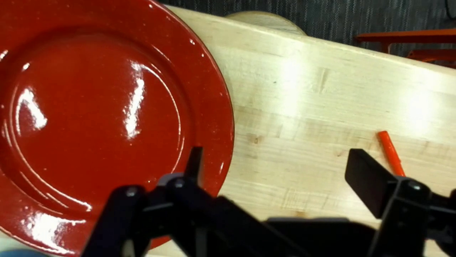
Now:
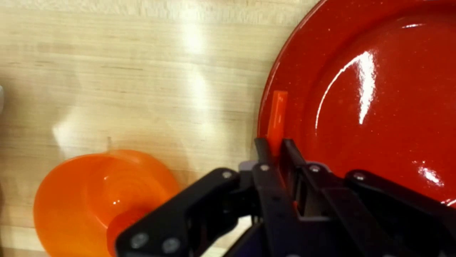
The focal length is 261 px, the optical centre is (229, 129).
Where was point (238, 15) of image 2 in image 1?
out of view
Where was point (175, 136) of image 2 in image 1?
out of view
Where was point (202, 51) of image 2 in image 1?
out of view
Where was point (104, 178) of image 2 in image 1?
out of view
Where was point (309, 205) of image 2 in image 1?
on the gripper
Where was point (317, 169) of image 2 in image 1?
on the gripper
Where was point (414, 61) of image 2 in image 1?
[92, 72]
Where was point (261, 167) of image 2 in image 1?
on the gripper
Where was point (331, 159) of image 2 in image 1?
[31, 153]
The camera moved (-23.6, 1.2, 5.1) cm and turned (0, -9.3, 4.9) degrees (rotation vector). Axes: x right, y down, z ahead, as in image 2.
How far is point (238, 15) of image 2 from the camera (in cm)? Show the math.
Same point in image 1: out of view, so can't triangulate
Estimated depth: about 20.9 cm
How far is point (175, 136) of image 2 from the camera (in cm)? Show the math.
Same point in image 1: out of view, so can't triangulate
Estimated depth: about 23.6 cm
